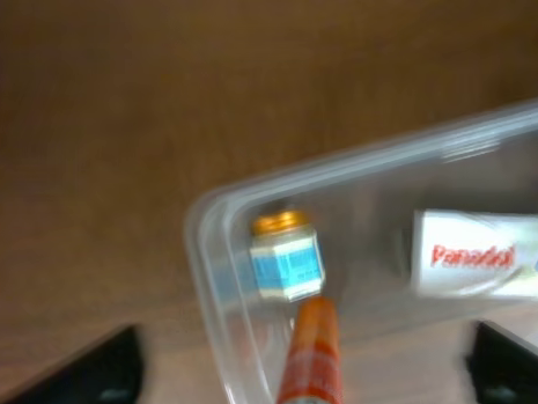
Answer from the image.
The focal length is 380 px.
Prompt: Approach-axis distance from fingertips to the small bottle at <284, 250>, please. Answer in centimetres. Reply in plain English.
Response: 11.3cm along the approach axis.

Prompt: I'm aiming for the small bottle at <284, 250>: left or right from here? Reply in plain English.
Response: Left for the small bottle at <284, 250>.

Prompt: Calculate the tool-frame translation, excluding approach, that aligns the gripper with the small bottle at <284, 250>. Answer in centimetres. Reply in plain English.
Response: It's 1.5cm to the left and 4.5cm down.

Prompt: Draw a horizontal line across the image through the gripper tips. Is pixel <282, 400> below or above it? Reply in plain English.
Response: Pixel <282, 400> appears below the gripper tips in the image.

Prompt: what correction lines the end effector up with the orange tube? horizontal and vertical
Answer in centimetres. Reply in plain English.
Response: 0.1cm to the right and 4.9cm down, roughly.

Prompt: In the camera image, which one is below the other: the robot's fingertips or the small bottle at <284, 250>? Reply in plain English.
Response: In the camera image, the robot's fingertips are below the small bottle at <284, 250>.

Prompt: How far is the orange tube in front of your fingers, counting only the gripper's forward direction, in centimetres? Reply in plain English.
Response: That'd be 2.3cm.

